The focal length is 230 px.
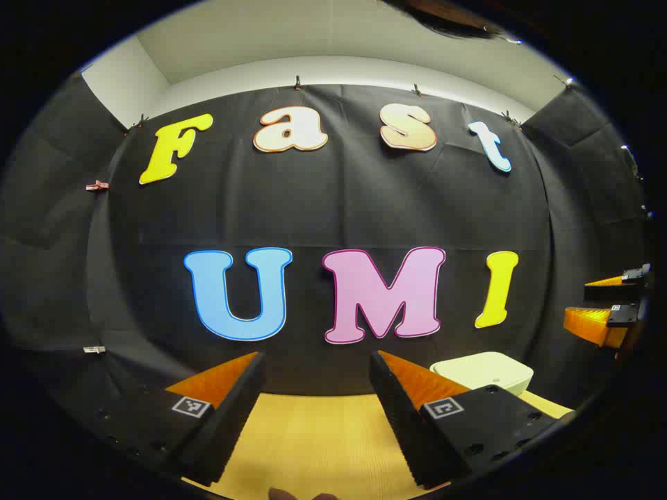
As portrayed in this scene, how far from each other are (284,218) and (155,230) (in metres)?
0.430

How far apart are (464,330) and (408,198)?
515 mm

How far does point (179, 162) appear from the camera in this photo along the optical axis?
55.3 cm

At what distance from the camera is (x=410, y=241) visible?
59.3 centimetres

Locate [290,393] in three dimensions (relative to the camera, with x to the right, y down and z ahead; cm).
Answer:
(-13.4, 54.8, 59.2)

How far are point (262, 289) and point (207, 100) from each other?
0.853m

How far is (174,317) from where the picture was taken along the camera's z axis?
528 mm

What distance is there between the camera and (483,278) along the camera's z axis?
0.604 meters

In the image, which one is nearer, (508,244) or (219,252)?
(219,252)

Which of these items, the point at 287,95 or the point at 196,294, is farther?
the point at 287,95

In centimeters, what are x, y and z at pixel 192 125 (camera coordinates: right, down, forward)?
(-49.7, -52.5, 56.5)

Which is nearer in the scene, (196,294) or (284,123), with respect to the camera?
(196,294)

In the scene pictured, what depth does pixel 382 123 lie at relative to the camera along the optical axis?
0.615 meters

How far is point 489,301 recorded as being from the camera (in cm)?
59.7

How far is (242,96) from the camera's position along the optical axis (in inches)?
23.21

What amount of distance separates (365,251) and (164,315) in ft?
2.167

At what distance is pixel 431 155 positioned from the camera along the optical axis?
24.28 inches

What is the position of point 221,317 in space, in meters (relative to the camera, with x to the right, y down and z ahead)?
(-0.310, 0.212, 0.536)

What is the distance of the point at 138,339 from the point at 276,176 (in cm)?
81.7

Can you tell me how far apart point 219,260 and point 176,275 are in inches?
6.53

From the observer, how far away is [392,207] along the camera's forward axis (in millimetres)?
597
